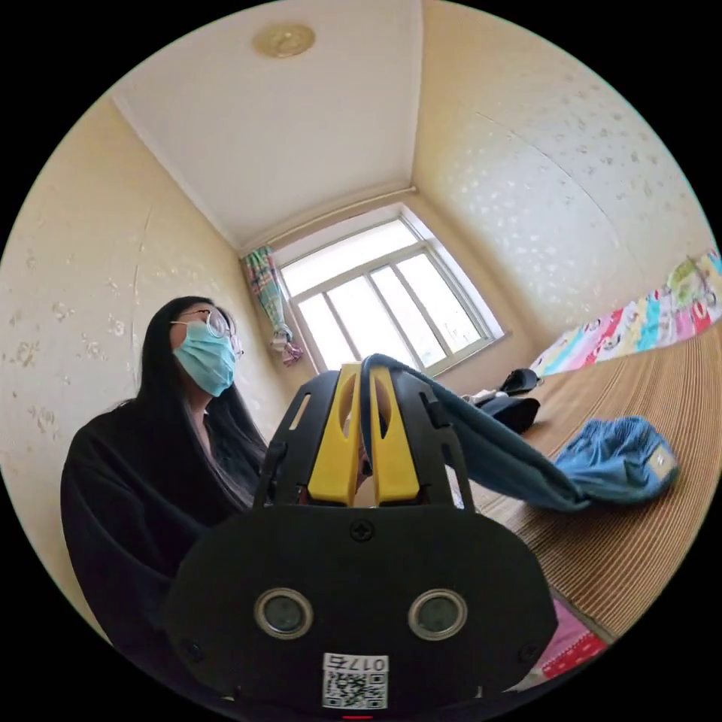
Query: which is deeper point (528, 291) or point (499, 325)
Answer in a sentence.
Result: Point (499, 325) is further.
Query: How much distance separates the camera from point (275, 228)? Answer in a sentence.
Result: It's 6.8 feet away.
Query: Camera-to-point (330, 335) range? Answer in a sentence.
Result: It's roughly 7.2 feet from the lens.
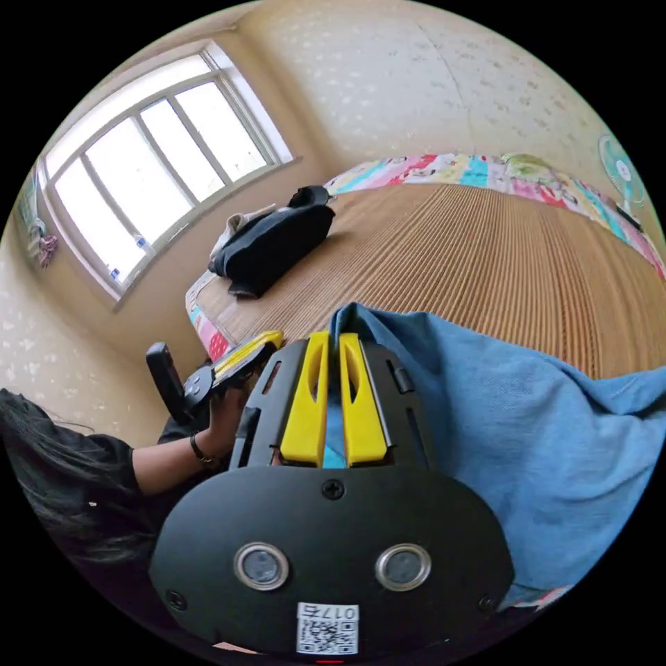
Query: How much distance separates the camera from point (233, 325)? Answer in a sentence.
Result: It's 1.4 feet away.
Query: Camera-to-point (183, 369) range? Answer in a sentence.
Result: It's roughly 4.3 feet from the lens.
